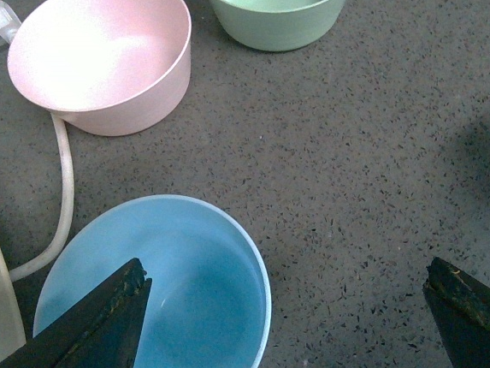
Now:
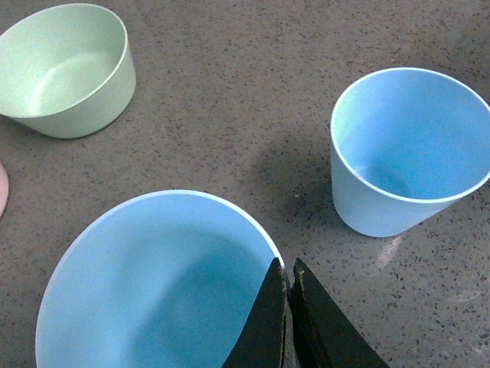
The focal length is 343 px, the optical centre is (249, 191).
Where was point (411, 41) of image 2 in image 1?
out of view
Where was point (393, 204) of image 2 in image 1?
out of view
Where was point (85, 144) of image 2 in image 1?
[271, 61]
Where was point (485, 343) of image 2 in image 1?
out of view
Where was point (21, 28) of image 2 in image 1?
out of view
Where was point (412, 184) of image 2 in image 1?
out of view
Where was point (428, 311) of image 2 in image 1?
out of view
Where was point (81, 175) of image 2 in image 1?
[263, 91]
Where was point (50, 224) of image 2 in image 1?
[222, 128]
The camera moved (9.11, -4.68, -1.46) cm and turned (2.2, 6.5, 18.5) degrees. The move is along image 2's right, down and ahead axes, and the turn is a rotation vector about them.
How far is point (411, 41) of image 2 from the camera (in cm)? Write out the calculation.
In image 1: out of view, so can't triangulate
Depth by eye ≈ 28.8 cm
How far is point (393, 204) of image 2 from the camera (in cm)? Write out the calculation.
In image 1: out of view, so can't triangulate
Depth by eye ≈ 14.8 cm
